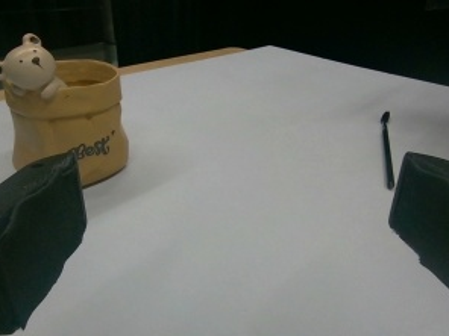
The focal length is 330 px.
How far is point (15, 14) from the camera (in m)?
1.51
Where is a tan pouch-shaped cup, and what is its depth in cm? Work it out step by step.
Position in the image: (72, 121)
Opposite edges: (15, 130), (120, 117)
Apparent size = √((120 − 15)² + (130 − 117)²) = 106 px
Physical size ≈ 7.0 cm
Depth = focal length × physical size / apparent size = 330 × 7.0 / 106 = 21.8 cm
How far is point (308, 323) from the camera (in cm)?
16.3
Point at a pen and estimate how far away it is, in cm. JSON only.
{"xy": [387, 114], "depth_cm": 38.9}
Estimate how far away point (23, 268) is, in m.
0.07
